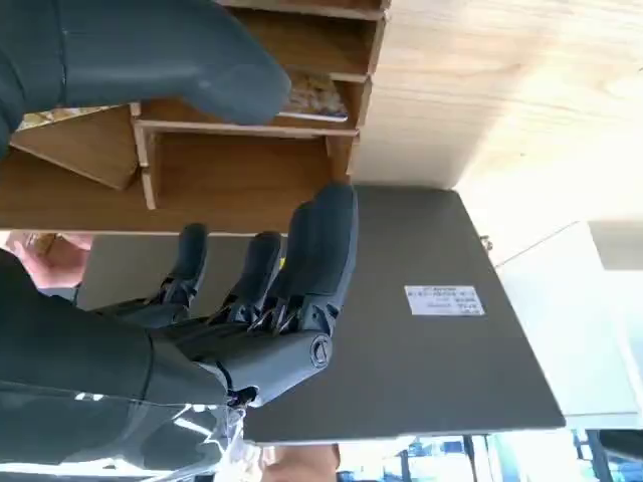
how much behind the rack at <204, 171> is the spot at pixel <414, 355>
The spot at pixel <414, 355> sits 10.4 cm further back.
Distance from camera to the spot at pixel <381, 289> minus distance to the spot at pixel <300, 416>: what is it?
Looks like 8.9 cm.
How far away from the viewer does the spot at pixel <577, 189> sit?
54.2 cm.
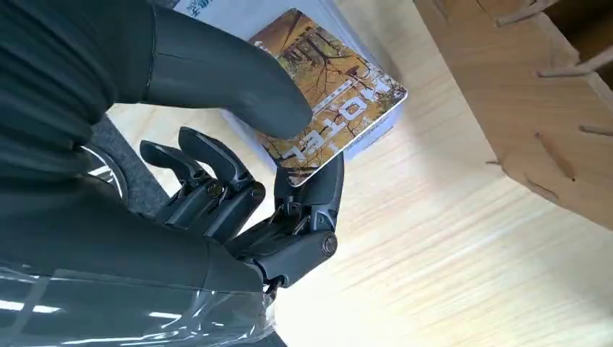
how much behind the spot at pixel <527, 57> is the spot at pixel <547, 252>
The spot at pixel <547, 252> sits 11.3 cm further back.
How far away from the viewer does the spot at pixel <397, 196> sit?
23.0 cm.
